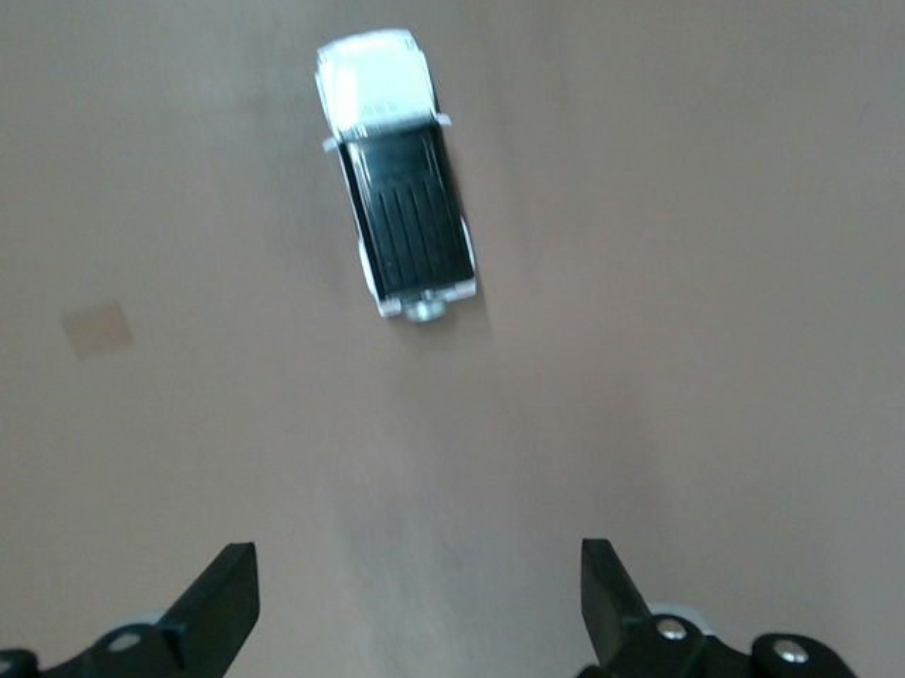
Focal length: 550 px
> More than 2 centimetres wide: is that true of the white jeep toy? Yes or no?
yes
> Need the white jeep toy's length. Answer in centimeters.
13 centimetres
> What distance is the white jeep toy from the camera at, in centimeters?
25 centimetres
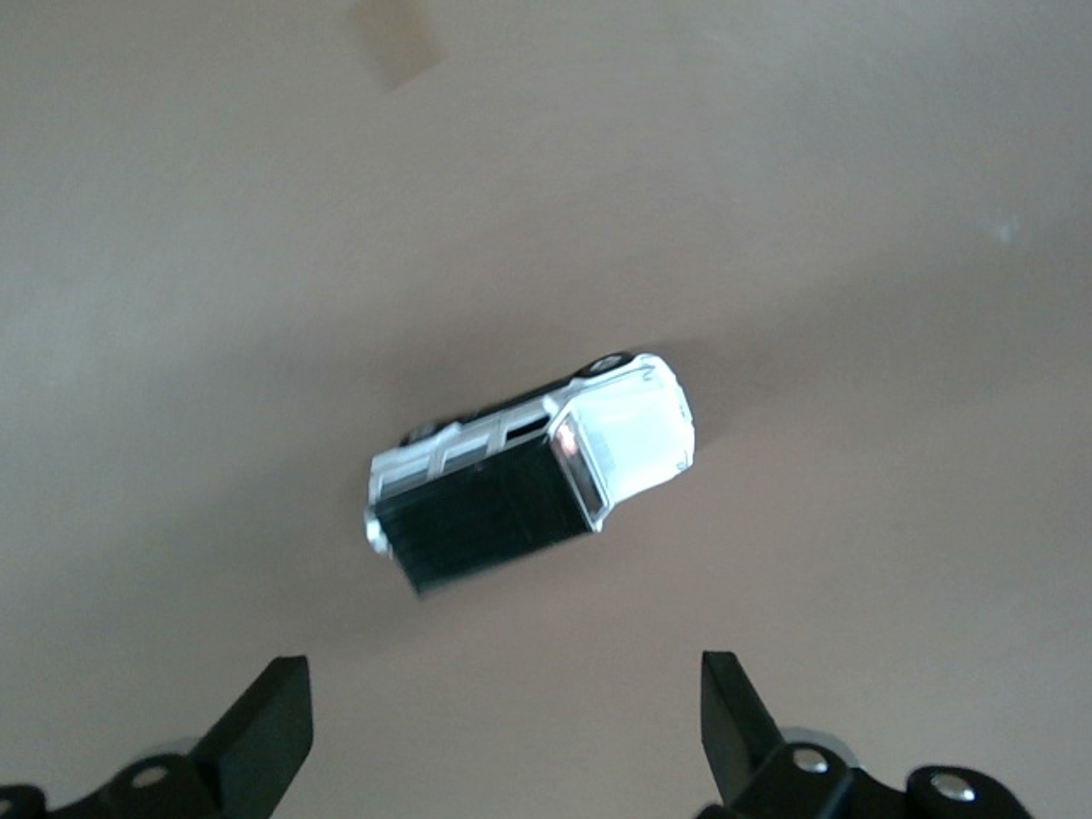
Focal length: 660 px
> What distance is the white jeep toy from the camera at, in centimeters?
24 centimetres
